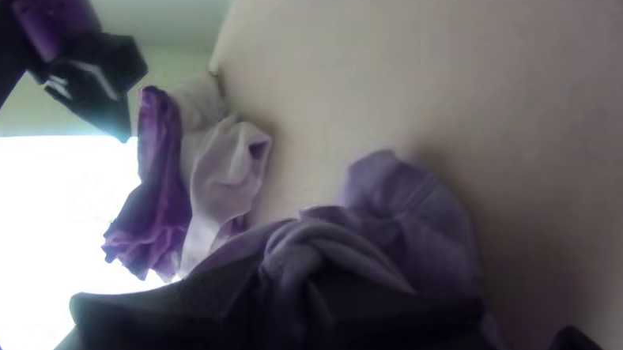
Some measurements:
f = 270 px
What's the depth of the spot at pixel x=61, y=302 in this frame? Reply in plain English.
Close to 386mm.
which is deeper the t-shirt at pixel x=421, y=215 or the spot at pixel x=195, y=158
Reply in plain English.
the spot at pixel x=195, y=158
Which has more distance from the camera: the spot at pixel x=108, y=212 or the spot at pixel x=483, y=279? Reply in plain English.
I'd go with the spot at pixel x=108, y=212.
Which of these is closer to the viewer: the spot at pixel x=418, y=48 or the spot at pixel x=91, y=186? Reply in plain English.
Looks like the spot at pixel x=418, y=48.
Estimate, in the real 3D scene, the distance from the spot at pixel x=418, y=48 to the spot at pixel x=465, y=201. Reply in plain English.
I get 89mm.
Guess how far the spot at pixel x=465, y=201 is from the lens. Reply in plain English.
It's about 120mm away.
